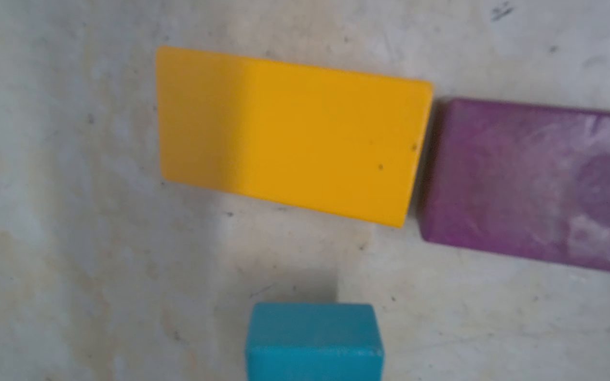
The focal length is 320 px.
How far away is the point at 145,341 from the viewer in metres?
0.115

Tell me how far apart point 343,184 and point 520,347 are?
2.67 inches

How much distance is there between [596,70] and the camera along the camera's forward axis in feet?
0.224

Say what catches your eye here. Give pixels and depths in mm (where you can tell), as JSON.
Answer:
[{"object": "beige stone-look counter", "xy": [29, 256], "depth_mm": 115}, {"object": "short teal rectangular block", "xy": [313, 353]}, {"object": "flat purple rectangular block", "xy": [578, 191], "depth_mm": 64}, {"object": "flat orange-yellow rectangular block", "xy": [289, 136], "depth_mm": 70}]

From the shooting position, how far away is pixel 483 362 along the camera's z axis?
91mm

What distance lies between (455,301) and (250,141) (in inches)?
2.65

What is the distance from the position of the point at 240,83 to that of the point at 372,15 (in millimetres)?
32

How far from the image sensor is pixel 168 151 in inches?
3.05

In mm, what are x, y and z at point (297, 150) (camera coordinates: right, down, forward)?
(-2, -8, 70)

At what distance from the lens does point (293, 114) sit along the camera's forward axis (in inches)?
2.69

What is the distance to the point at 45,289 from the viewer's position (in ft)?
0.387

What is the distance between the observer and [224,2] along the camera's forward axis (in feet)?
0.259

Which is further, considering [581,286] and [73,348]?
[73,348]

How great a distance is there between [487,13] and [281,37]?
4.4 cm

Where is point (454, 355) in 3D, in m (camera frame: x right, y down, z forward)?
(0.043, 0.045, 0.092)

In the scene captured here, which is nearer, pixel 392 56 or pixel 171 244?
pixel 392 56

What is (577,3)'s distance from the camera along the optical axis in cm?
6.6
